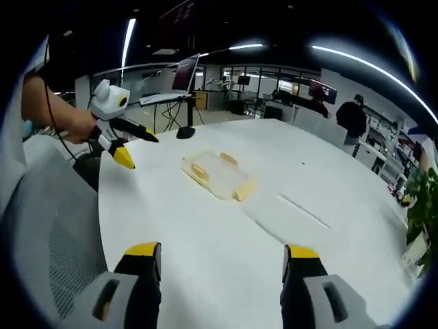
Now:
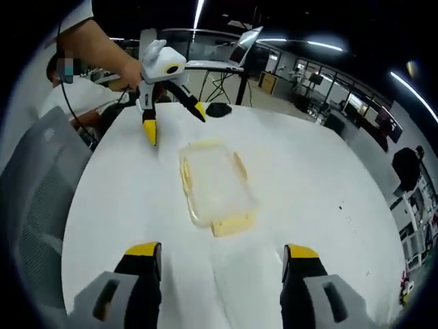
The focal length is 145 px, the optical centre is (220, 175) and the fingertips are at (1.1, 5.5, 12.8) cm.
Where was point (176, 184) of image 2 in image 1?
[192, 184]
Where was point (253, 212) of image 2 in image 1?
[253, 181]
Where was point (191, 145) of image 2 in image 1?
[186, 159]
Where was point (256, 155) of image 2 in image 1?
[233, 152]
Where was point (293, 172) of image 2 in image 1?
[263, 153]
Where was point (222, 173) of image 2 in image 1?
[219, 167]
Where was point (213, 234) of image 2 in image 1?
[238, 200]
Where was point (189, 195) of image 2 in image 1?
[208, 184]
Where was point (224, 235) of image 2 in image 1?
[245, 198]
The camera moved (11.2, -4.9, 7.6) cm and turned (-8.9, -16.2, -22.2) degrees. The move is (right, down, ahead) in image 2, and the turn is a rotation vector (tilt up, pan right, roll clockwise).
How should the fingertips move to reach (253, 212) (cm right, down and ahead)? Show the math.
Same point in image 1: (253, 181)
Lens distortion: small
Without the rotation = (253, 181) rotated by (8.9, 16.2, 22.2) degrees = (298, 180)
Disparity in x = 298 - 253 = 45 px
Pixels from centre = 298 - 220 = 78 px
Depth = (focal length × move right - pixels from centre × move ahead) / disparity = (145 × 11.2 - 78 × 7.6) / 45 = (1624 - 592.8) / 45 = 1031.2 / 45 = 22.9 cm
Right of the camera ≈ 5.5 cm
Down from the camera ≈ 6.2 cm
Offset = (right, down, depth) - fingertips = (5.5, 6.2, 22.9) - (1.1, 5.5, 12.8) = (4.4, 0.7, 10.1) cm
If I closed now, would that point be between the fingertips? no
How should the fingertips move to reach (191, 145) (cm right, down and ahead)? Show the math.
Same point in image 1: (186, 159)
Lens distortion: small
Without the rotation = (186, 159) rotated by (8.9, 16.2, 22.2) degrees = (239, 132)
Disparity in x = 239 - 191 = 48 px
Pixels from centre = 239 - 220 = 19 px
Depth = (focal length × move right - pixels from centre × move ahead) / disparity = (145 × 11.2 - 19 × 7.6) / 48 = (1624 - 144.4) / 48 = 1479.6 / 48 = 30.8 cm
Right of the camera ≈ -6.3 cm
Down from the camera ≈ -6.5 cm
Offset = (right, down, depth) - fingertips = (-6.3, -6.5, 30.8) - (1.1, 5.5, 12.8) = (-7.4, -12.0, 18.0) cm
If I closed now, would that point be between the fingertips? no
